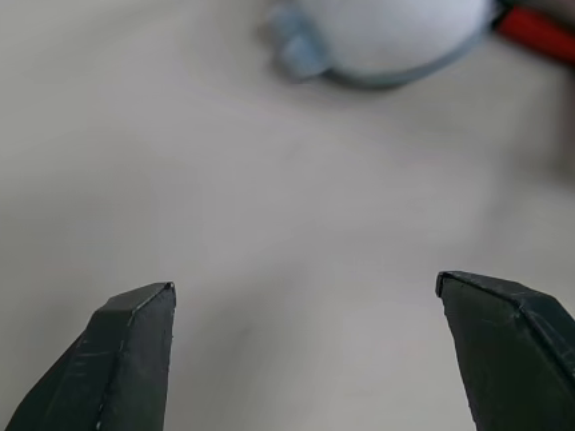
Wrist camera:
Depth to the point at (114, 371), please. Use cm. 6.6
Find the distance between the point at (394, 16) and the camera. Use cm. 21.1
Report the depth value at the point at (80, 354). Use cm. 6.9
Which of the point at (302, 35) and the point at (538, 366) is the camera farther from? point at (302, 35)
